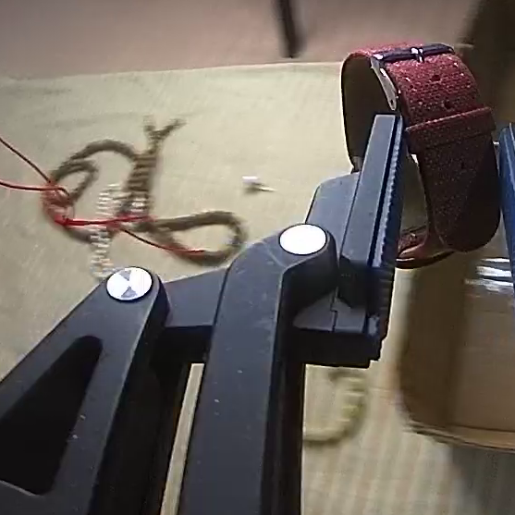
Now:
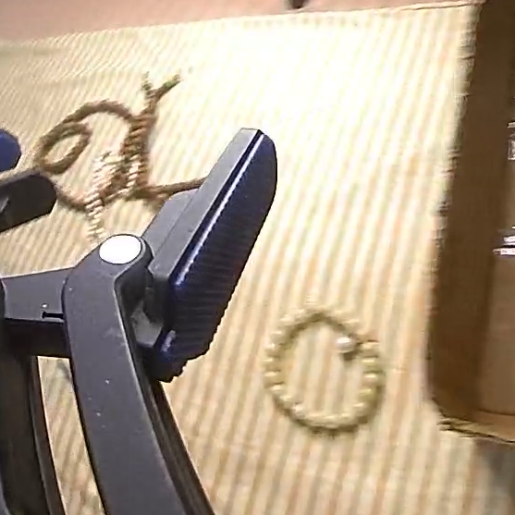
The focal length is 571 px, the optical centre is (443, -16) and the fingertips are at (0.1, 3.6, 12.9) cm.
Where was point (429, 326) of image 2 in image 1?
[406, 349]
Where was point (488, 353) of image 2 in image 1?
[461, 373]
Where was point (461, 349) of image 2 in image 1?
[436, 369]
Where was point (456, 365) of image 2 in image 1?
[431, 384]
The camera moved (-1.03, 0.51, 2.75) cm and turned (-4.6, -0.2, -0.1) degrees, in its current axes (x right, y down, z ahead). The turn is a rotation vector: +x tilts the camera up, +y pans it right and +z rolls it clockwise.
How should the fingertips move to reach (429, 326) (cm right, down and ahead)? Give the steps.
Same point in image 1: (406, 349)
Lens distortion: too large to triangulate
Depth by eye ≈ 16.9 cm
Right of the camera ≈ -0.5 cm
Down from the camera ≈ 11.6 cm
From the fingertips = (right, down, depth) - fingertips = (-0.5, 11.6, 16.9) - (0.1, 3.6, 12.9) = (-0.6, 8.0, 4.0) cm
If I closed now, would that point be between the fingertips? no
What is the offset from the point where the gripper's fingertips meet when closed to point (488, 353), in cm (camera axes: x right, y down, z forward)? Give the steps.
Same point in image 1: (461, 373)
Lens distortion: too large to triangulate
Depth by eye ≈ 20.3 cm
Right of the camera ≈ 1.9 cm
Down from the camera ≈ 15.5 cm
From the fingertips = (right, down, depth) - fingertips = (1.9, 15.5, 20.3) - (0.1, 3.6, 12.9) = (1.8, 11.9, 7.4) cm
If I closed now, would that point be between the fingertips? no
